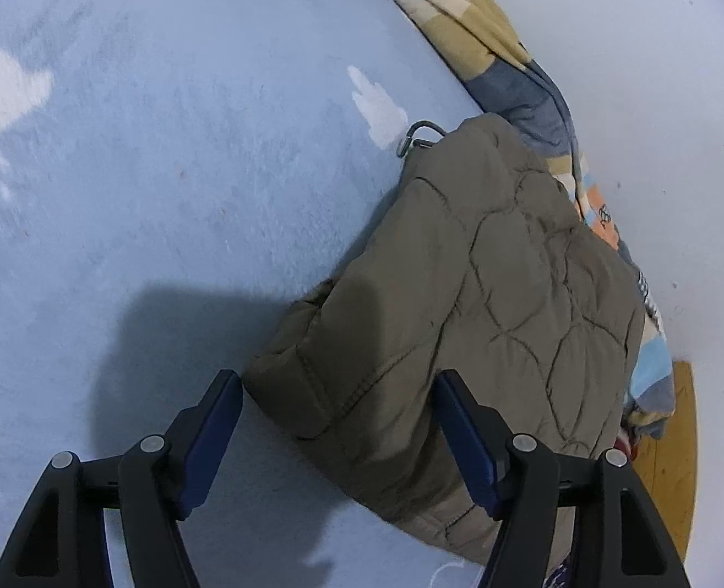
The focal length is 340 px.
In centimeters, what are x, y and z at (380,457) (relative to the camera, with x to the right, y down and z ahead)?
(0.7, 5.8, 11.1)

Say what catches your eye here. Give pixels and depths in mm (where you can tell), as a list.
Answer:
- jacket (478, 303): 148 mm
- metal hook (415, 135): 294 mm
- wall (644, 55)
- pale blue bed sheet (148, 192): 122 mm

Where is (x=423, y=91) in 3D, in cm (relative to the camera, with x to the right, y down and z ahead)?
(7.6, -23.4, 34.1)

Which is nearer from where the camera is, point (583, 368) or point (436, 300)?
point (436, 300)

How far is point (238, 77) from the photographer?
16.3 cm

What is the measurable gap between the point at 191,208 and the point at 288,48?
0.523 ft

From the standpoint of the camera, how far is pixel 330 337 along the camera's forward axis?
11.1cm

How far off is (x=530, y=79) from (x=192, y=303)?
561mm

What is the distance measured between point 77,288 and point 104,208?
0.117ft

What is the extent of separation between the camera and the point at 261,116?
0.172 m

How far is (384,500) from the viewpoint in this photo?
12.1 centimetres

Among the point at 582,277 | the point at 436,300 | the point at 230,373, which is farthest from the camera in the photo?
the point at 582,277

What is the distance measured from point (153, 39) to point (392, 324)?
0.201m

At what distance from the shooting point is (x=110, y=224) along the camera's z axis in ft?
0.356

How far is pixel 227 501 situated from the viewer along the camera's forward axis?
12.1 cm

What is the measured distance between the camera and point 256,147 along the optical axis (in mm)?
167

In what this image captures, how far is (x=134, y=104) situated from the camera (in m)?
0.118

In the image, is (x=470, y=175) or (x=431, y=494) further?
(x=470, y=175)
